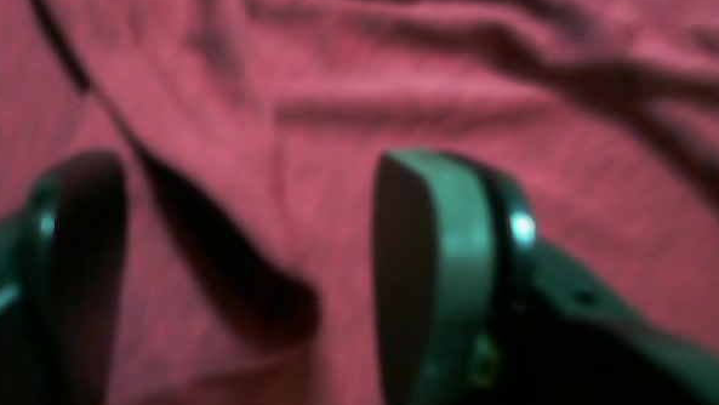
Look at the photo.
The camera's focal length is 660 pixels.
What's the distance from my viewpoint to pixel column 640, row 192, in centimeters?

20.3 cm

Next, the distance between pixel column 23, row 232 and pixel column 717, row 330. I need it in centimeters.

19.4 cm

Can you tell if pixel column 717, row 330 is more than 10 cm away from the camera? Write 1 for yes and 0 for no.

1

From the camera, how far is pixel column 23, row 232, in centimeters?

7.9 cm

